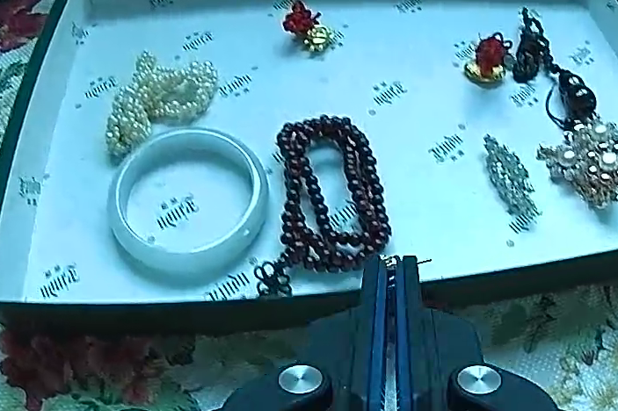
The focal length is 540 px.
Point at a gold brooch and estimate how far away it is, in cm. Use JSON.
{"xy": [593, 162], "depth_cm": 23.8}
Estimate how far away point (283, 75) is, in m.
0.27
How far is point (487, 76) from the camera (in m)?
0.28
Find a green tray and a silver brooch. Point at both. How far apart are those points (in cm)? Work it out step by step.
Green tray: pixel (599, 258), depth ≈ 18.9 cm
Silver brooch: pixel (510, 176), depth ≈ 23.7 cm
Difference across the image ≈ 3.8 cm
Depth difference = 23.7 - 18.9 = 4.8 cm
Straight-line distance = sqrt(difference across the image^2 + depth difference^2) = sqrt(3.8^2 + 4.8^2) = 6.1 cm
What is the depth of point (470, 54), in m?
0.30
